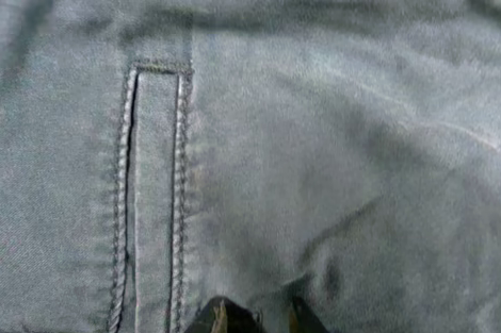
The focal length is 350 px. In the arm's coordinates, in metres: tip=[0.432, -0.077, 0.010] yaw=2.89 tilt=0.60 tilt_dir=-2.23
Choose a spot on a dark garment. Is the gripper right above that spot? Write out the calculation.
Dark garment: at (263, 152)
Spot straight below the gripper: (253, 310)
Error right in the image ≈ 0.003 m
Error up in the image ≈ 0.046 m
Image right, in the arm's axes = (cos(yaw), sin(yaw)) = (cos(2.89), sin(2.89)) = (-0.969, 0.249)
Image up, in the arm's axes = (-sin(yaw), cos(yaw)) = (-0.249, -0.969)
Move = error right × image right + error up × image up = 0.003 × (-0.969, 0.249) + 0.046 × (-0.249, -0.969) = (-0.014, -0.044) m
Target = tip + move = (0.432, -0.077) + (-0.014, -0.044) = (0.418, -0.121) m
Distance to move = √((-0.014)² + (-0.044)²) = 0.046 m
Lined up (within 0.02 m)? 0.046 ≥ 0.02, so no
